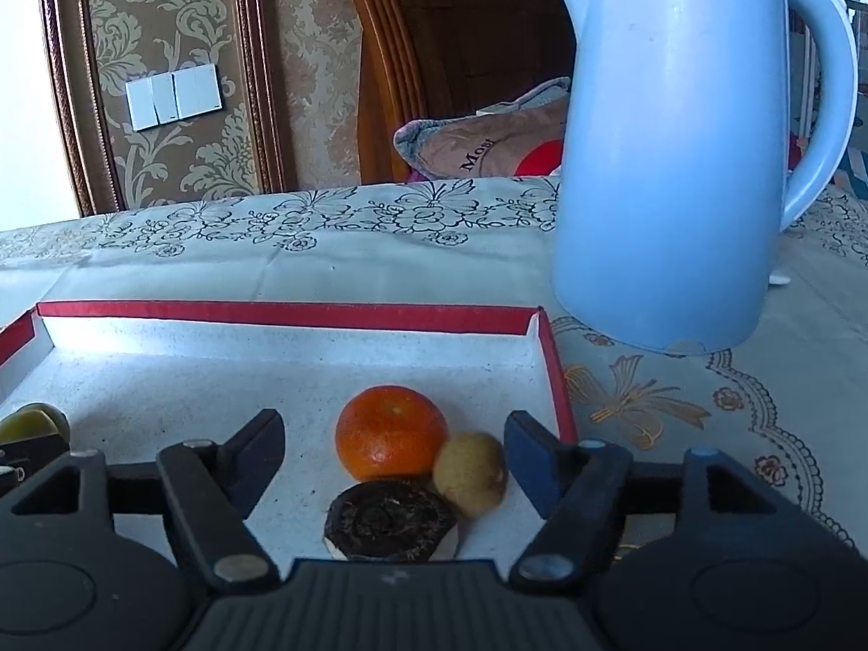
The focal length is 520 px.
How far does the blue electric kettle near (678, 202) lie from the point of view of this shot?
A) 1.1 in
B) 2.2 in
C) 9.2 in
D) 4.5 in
C
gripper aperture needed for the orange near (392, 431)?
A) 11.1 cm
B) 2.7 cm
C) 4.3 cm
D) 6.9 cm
C
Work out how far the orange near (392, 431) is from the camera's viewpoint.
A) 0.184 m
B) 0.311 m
A
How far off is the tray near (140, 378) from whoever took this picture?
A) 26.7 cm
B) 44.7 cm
A
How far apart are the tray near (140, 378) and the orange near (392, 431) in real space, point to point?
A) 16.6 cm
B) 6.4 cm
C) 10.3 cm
A
